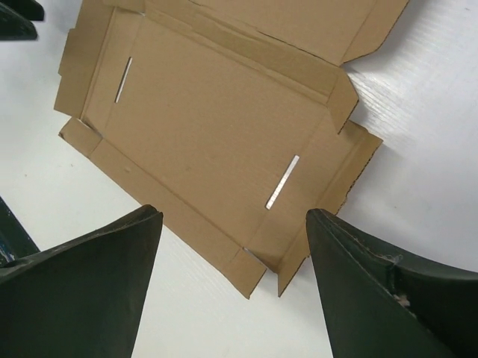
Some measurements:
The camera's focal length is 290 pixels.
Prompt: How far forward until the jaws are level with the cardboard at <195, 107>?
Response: Counting only the direction the gripper points, the cardboard at <195, 107> is ahead of the jaw tips by 13.4 cm.

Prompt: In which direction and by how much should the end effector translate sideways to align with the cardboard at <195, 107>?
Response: The arm's lateral step to align the jaws with the cardboard at <195, 107> is 3.5 cm left.

